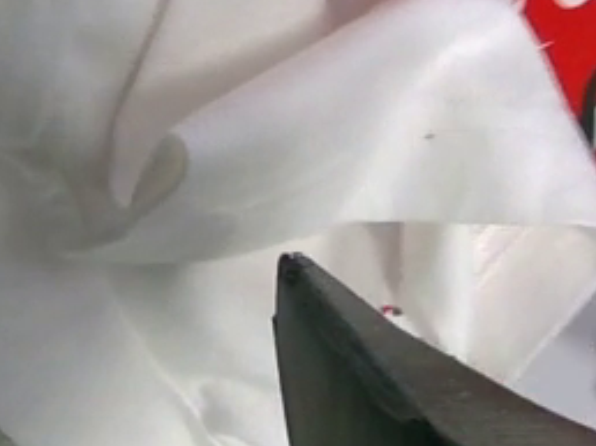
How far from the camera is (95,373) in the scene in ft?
0.680

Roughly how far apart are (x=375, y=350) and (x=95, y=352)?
114 millimetres

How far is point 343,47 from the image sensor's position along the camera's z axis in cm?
15.7

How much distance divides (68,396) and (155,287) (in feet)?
0.112

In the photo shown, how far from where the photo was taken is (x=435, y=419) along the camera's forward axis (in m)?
0.085

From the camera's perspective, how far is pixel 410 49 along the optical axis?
0.169m

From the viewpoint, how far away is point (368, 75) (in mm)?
163

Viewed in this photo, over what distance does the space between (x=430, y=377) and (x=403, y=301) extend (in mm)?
124

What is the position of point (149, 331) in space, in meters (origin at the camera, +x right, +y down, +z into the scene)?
(-0.035, 0.025, 0.210)

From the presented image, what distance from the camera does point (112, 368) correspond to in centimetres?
21.0

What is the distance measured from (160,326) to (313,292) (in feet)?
0.303

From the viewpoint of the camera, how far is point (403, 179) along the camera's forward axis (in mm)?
182

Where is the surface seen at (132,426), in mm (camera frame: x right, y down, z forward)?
(-42, 51, 226)

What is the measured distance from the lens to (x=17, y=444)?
20.2cm

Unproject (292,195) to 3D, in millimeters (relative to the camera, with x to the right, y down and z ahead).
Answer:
(-2, -5, 163)

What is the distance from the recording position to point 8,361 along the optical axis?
0.188 metres

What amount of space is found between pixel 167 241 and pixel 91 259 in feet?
0.108

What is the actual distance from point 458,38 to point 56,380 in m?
0.112
